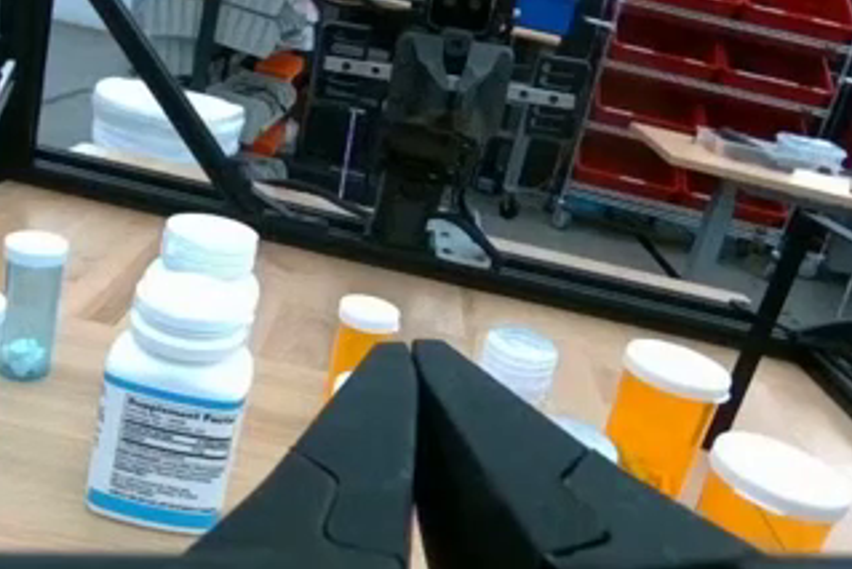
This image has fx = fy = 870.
Input: Of the white cap seen at [789, 484] and the white bottle seen at [177, 364], how many sit further left in the photo than the white bottle seen at [177, 364]: one or none?
Output: None
Input: If the image were mirrored left to right before planning, on which side, left or right, would the small pale blue bottle seen at [36, 249] appear?
Output: Right
Input: If you crop this photo a little at a time from the top edge, which of the small pale blue bottle seen at [36, 249] or the white bottle seen at [177, 364] gets cut off first?
Output: The small pale blue bottle
Input: In image pixel coordinates, with x growing rightward, does the white cap seen at [789, 484] have a smaller x value than the white bottle seen at [177, 364]?
Output: No
